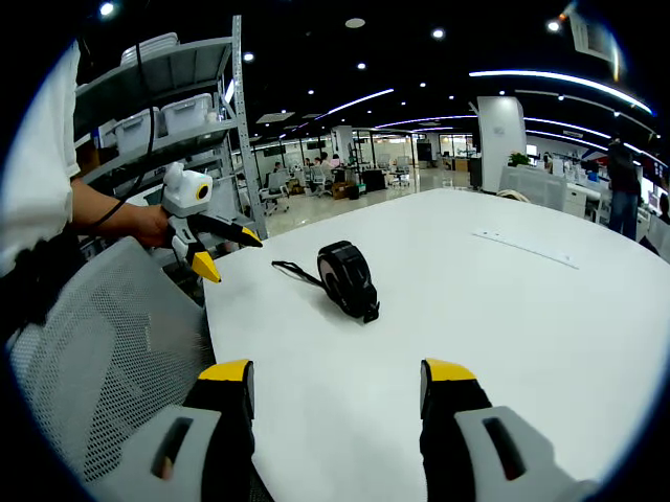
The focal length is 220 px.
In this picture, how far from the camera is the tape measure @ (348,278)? Looks like 262mm.
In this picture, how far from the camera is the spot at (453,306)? Looks like 265mm.
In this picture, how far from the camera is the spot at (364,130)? Looks like 5218mm.
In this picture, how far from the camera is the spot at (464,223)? Looks like 546mm.
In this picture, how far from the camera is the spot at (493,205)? Looks like 696mm.
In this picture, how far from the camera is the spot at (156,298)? Looks like 213mm.
